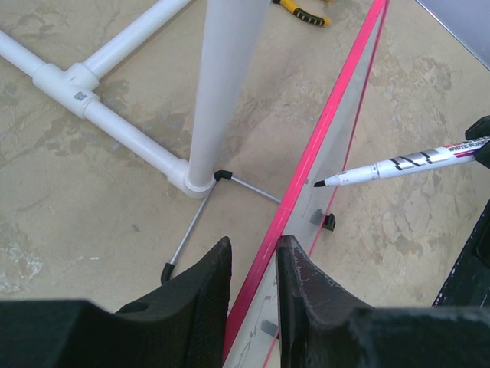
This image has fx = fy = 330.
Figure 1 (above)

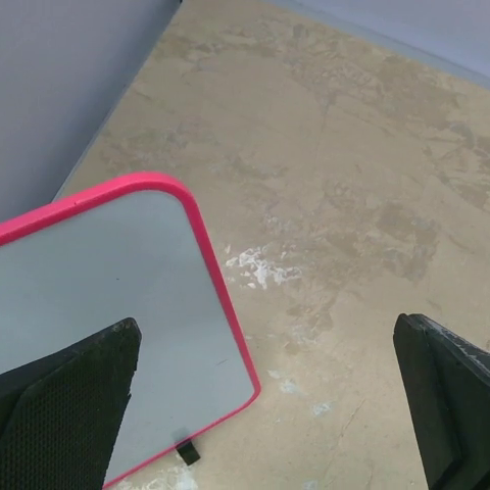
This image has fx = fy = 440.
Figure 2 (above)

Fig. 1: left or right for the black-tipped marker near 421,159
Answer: right
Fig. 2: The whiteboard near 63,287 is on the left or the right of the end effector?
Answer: left
